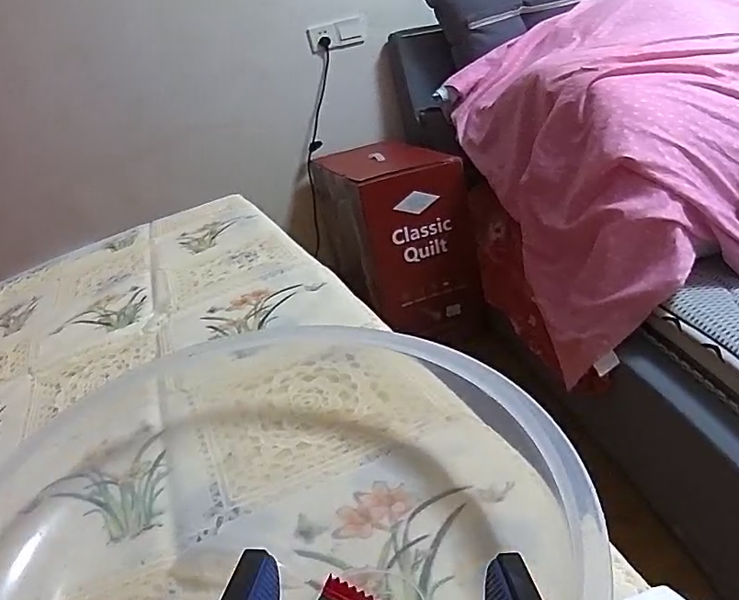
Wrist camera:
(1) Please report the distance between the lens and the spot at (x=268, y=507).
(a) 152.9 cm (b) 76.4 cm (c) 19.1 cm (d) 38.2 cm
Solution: c
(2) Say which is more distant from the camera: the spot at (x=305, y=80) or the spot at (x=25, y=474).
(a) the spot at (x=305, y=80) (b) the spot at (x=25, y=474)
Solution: a
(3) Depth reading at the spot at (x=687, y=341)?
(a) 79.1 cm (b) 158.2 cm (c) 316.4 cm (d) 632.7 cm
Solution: a
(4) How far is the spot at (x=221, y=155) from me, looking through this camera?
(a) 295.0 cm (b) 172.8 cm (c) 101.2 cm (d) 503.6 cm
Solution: b
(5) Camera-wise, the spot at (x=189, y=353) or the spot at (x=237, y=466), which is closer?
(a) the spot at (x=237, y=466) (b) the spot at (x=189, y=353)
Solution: a
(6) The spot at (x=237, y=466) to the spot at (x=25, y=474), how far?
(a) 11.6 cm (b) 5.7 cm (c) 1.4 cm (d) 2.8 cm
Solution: a
